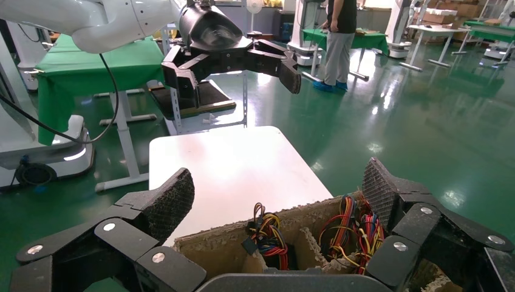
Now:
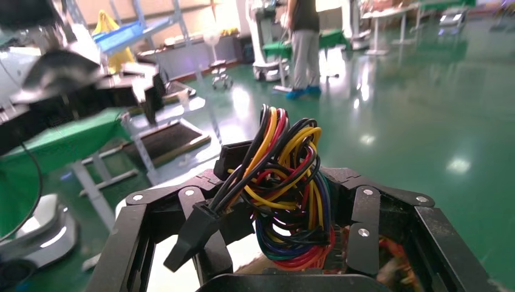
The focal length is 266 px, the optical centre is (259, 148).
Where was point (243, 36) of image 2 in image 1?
[286, 12]
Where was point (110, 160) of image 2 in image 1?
[131, 98]
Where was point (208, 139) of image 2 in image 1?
[233, 104]
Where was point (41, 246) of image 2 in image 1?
[64, 158]
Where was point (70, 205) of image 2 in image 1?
[89, 130]
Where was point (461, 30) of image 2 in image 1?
[503, 66]
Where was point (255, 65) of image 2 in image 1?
[290, 45]
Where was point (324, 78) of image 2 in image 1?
[353, 77]
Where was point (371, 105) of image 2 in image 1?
[389, 116]
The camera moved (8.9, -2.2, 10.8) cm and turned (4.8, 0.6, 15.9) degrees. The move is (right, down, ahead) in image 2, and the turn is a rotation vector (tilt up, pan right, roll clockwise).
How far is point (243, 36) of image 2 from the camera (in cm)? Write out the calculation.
Same point in image 1: (286, 12)
Lens distortion: small
With the camera's turn undone = (286, 12) rotated by (-4.8, -0.6, -15.9) degrees = (248, 37)
Shift in x = 248 - 243 = 5 px, too small to triangulate
Depth by eye ≈ 543.1 cm
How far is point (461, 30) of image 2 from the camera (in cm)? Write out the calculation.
Same point in image 1: (503, 66)
Lens distortion: small
With the camera's turn undone = (503, 66) rotated by (-4.8, -0.6, -15.9) degrees = (463, 30)
Shift in x = 463 - 461 = 2 px, too small to triangulate
Depth by eye ≈ 483.2 cm
